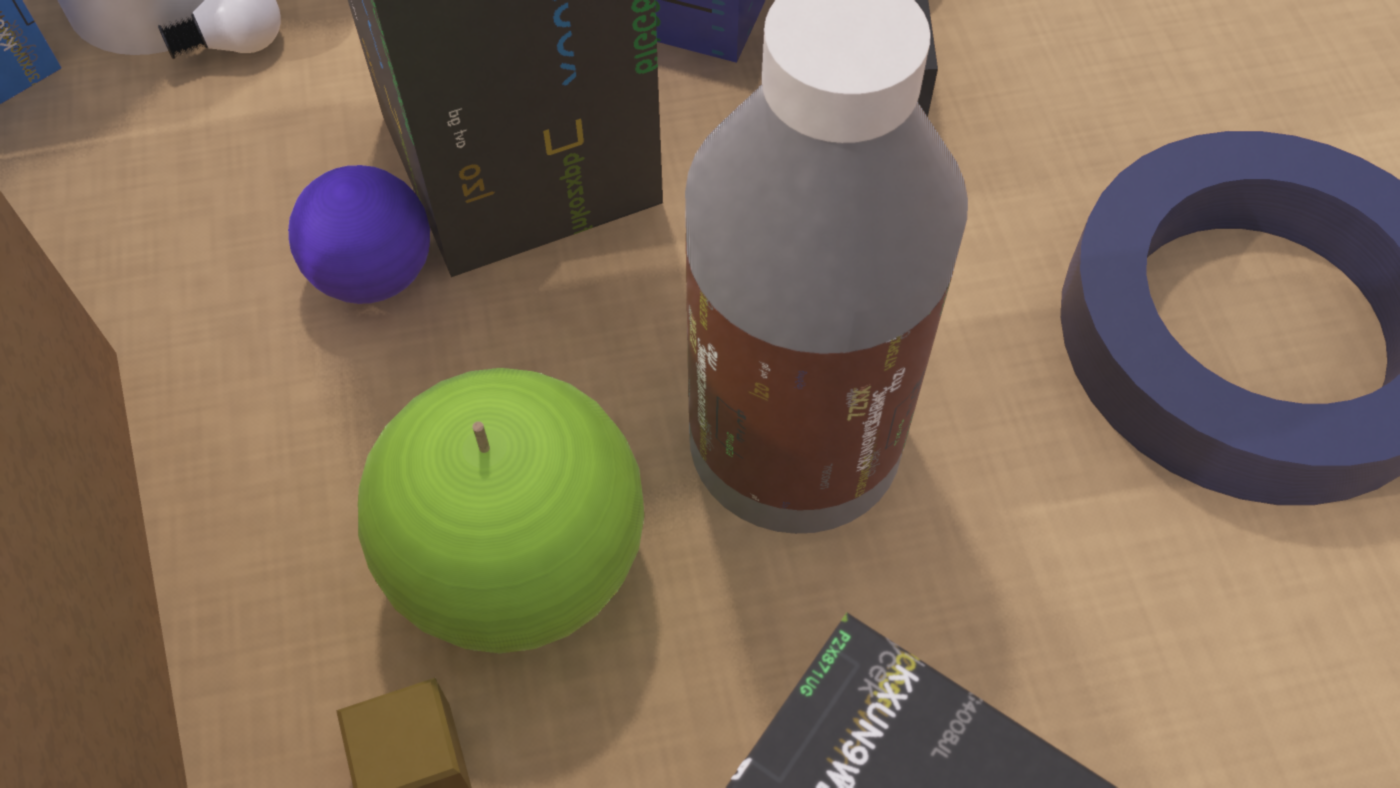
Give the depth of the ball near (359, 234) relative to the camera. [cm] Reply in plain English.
Depth: 36.9 cm.
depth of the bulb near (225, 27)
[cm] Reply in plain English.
Roughly 43.4 cm from the viewpoint.
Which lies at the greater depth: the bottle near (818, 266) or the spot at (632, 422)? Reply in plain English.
The spot at (632, 422) is the more distant one.
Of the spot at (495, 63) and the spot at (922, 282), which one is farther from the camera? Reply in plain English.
The spot at (495, 63) is more distant.
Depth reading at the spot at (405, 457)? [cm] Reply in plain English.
30.6 cm from the camera.
